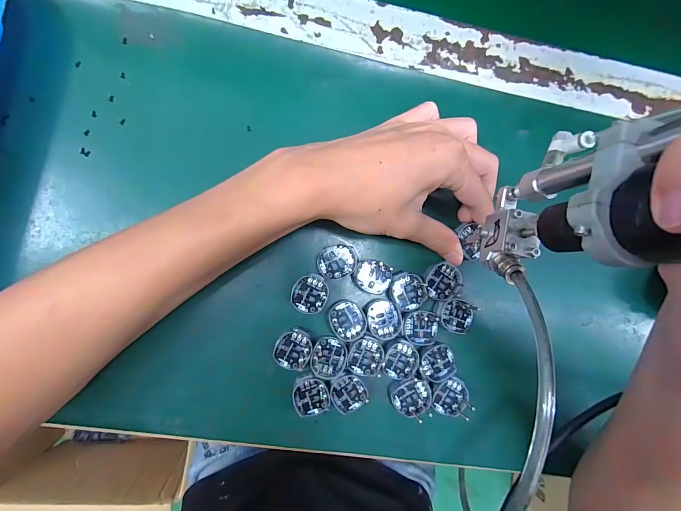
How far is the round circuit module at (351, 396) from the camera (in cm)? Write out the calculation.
Edge pixels: (345, 374), (345, 414)
Physical size ≈ 2.8 cm
Apparent size = 414 - 374 = 40 px
Focal length ≈ 340 px
Distance = focal length * physical size / apparent size = 340 * 2.8 / 40 = 23.8 cm
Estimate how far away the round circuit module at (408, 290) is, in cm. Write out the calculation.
Edge pixels: (406, 272), (406, 312)
Physical size ≈ 3.0 cm
Apparent size = 312 - 272 = 40 px
Distance = focal length * physical size / apparent size = 340 * 3.0 / 40 = 25.5 cm
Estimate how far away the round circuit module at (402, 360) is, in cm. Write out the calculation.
Edge pixels: (400, 339), (400, 381)
Physical size ≈ 3.0 cm
Apparent size = 381 - 339 = 42 px
Distance = focal length * physical size / apparent size = 340 * 3.0 / 42 = 24.3 cm
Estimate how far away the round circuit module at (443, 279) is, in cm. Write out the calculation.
Edge pixels: (443, 262), (443, 300)
Physical size ≈ 2.9 cm
Apparent size = 300 - 262 = 38 px
Distance = focal length * physical size / apparent size = 340 * 2.9 / 38 = 25.9 cm
